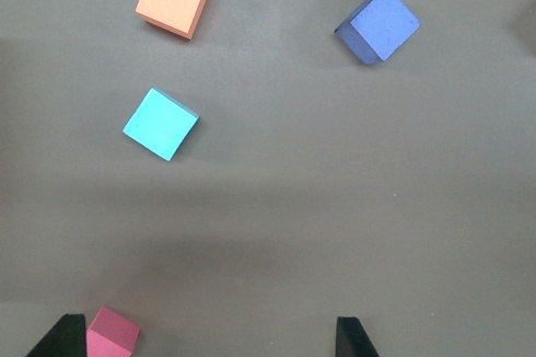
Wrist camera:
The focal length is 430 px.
Operator: Measuring distance in pixels from the image's bottom edge, which of the blue block at (160, 125) or the cube at (383, 23) is farther?
Robot: the cube
Operator: Scanning the photo from top to bottom, which of the blue block at (160, 125) or the cube at (383, 23) would you reach last?
Robot: the blue block
